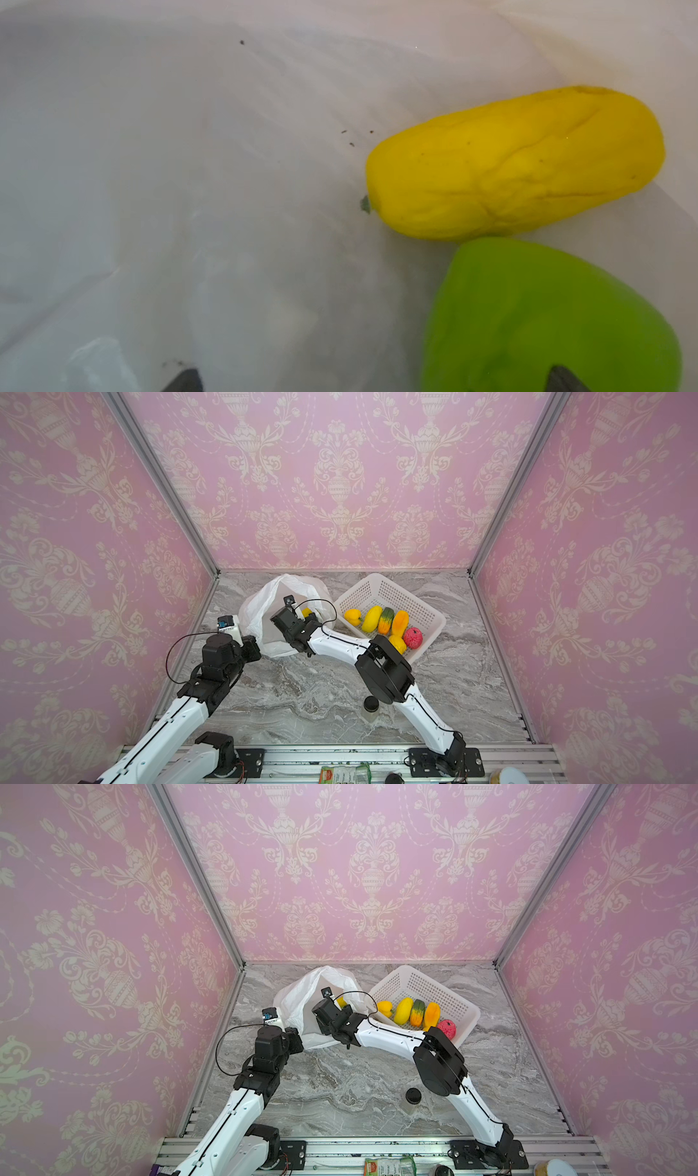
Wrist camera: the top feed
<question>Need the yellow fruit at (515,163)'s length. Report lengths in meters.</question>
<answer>0.118 meters</answer>
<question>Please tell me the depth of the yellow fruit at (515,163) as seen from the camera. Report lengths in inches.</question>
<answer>6.1 inches</answer>
